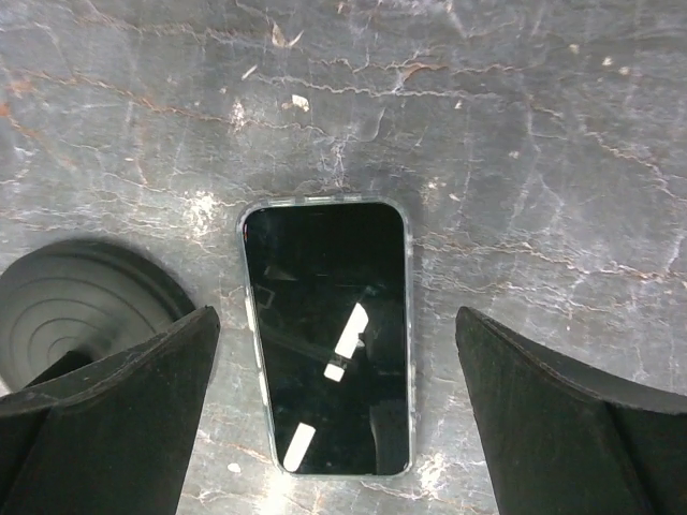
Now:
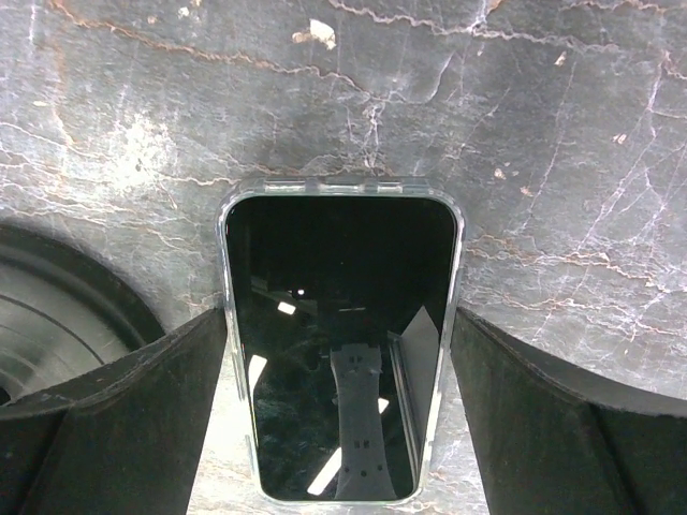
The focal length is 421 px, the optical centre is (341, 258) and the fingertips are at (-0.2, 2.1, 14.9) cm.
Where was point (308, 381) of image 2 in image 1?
[308, 354]
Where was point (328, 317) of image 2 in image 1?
[318, 298]
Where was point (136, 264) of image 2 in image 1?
[184, 267]
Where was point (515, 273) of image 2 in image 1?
[459, 262]
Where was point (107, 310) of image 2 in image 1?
[163, 298]
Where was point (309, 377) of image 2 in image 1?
[309, 350]
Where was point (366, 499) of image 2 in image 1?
[367, 473]
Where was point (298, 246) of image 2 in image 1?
[293, 243]
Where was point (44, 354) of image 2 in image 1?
[120, 330]
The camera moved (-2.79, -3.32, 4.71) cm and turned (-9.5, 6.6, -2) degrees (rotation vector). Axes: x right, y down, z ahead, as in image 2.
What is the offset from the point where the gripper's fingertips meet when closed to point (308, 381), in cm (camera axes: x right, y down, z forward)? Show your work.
Same point in image 1: (308, 354)
Lens distortion: small
Corrected for the turn = (308, 354) rotated by (9.5, -6.6, 2) degrees = (258, 281)
Shift in y = 281 − 381 = -100 px
Pixels from centre = 281 − 258 = 23 px
Depth = (focal length × move down − pixels from centre × move ahead) ÷ shift = (421 × (-3.32) − 23 × 4.71) ÷ (-100) = (-1397.72 − 108.33) ÷ (-100) = -1506.05 ÷ (-100) = 15.1 cm
Right of the camera = (x − centre x) × depth ÷ focal length = (308 − 341) × 15.1 ÷ 421 = -1.2 cm
Down from the camera = (y − centre y) × depth ÷ focal length = (381 − 258) × 15.1 ÷ 421 = 4.4 cm
Offset = (right, down, depth) − fingertips = (-1.2, 4.4, 15.1) − (-0.2, 2.1, 14.9) = (-1.0, 2.3, 0.2) cm
Would closing now pinch that exact spot? maybe
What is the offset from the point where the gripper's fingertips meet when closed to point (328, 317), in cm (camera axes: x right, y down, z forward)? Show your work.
Same point in image 1: (318, 298)
Lens distortion: small
Corrected for the turn = (318, 298) rotated by (9.5, -6.6, 2) degrees = (269, 226)
Shift in y = 226 − 317 = -91 px
Pixels from centre = 226 − 258 = -32 px
Depth = (focal length × move down − pixels from centre × move ahead) ÷ shift = (421 × (-3.32) − (-32) × 4.71) ÷ (-91) = (-1397.72 − (-150.72)) ÷ (-91) = -1247 ÷ (-91) = 13.7 cm
Right of the camera = (x − centre x) × depth ÷ focal length = (328 − 341) × 13.7 ÷ 421 = -0.4 cm
Down from the camera = (y − centre y) × depth ÷ focal length = (317 − 258) × 13.7 ÷ 421 = 1.9 cm
Offset = (right, down, depth) − fingertips = (-0.4, 1.9, 13.7) − (-0.2, 2.1, 14.9) = (-0.2, -0.2, -1.2) cm
Would closing now pinch that exact spot? maybe
